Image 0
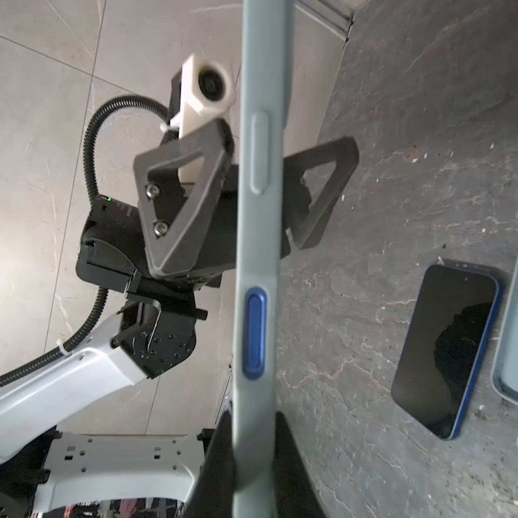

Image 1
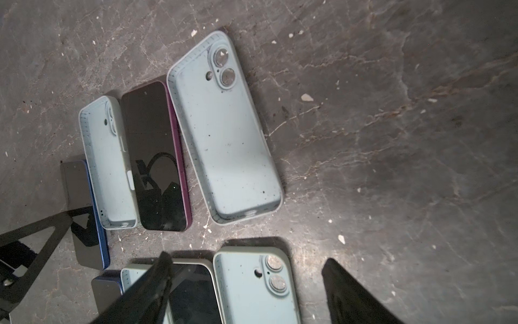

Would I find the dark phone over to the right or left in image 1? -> Left.
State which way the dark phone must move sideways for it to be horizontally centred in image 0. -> Left.
